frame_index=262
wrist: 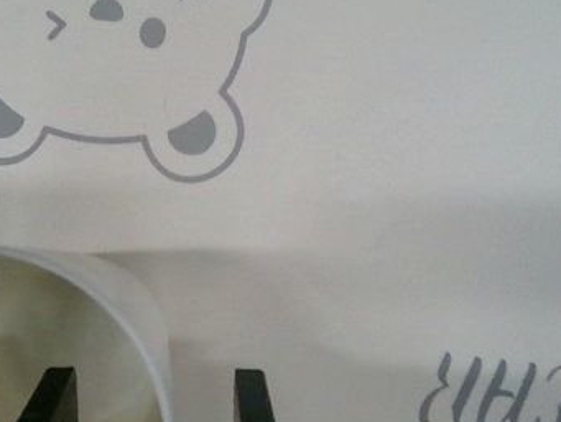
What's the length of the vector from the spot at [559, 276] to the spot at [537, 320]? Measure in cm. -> Estimated: 1.5 cm.
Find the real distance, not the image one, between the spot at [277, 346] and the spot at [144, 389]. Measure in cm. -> 4.4 cm
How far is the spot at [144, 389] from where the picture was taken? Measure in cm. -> It's roughly 19.8 cm from the lens.
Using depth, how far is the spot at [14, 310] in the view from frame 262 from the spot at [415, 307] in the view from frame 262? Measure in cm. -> It comes to 12.3 cm.
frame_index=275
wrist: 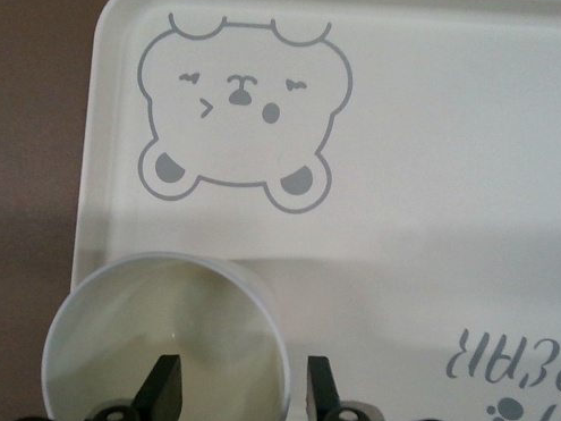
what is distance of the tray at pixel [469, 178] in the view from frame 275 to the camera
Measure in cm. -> It's 20.4 cm away.
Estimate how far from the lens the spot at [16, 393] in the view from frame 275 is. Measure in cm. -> Approximately 22.2 cm.
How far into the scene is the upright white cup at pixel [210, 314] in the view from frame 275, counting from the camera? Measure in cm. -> About 20.9 cm from the camera.
